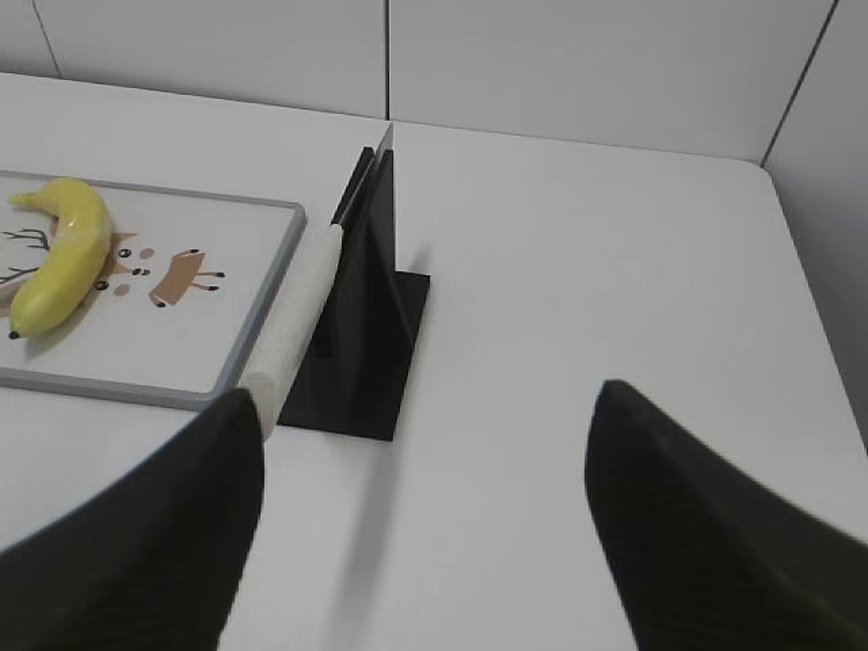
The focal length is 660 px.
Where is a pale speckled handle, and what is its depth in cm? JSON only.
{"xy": [296, 308], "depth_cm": 30.7}
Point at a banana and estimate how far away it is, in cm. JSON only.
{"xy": [49, 297], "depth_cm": 46.0}
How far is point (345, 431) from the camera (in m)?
0.429
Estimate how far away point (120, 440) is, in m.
0.422
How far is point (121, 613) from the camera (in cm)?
6.7
